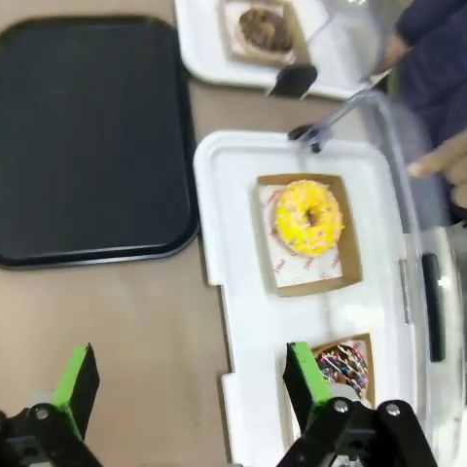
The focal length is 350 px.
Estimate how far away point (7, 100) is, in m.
0.356
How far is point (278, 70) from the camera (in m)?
0.470
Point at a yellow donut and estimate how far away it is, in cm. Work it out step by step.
Location: (308, 218)
Edges: (287, 186), (328, 249)
Span in the image = sqrt((328 - 287)^2 + (249 - 186)^2) = 75 px
Real span: about 9.0 cm
Depth = focal length * real span / span in the image = 350 * 9.0 / 75 = 42.0 cm
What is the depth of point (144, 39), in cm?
42.4
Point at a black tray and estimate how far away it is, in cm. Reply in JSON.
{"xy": [84, 153], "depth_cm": 37.4}
